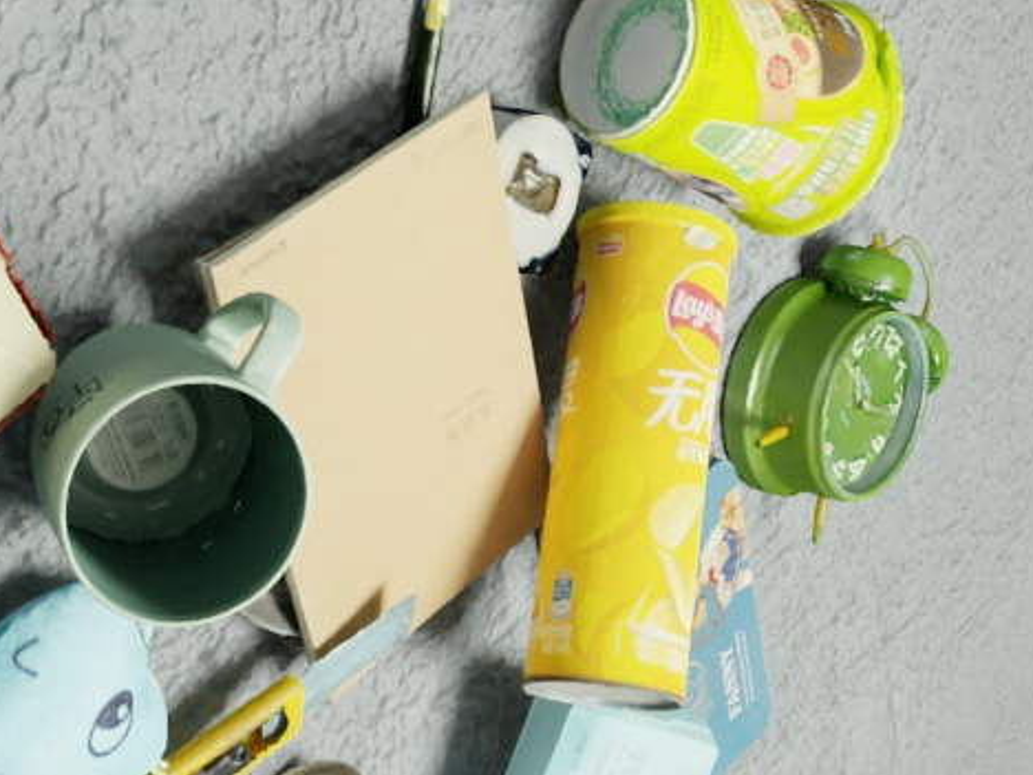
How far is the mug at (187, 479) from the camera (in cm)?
68.9
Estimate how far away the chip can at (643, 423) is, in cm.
87.6
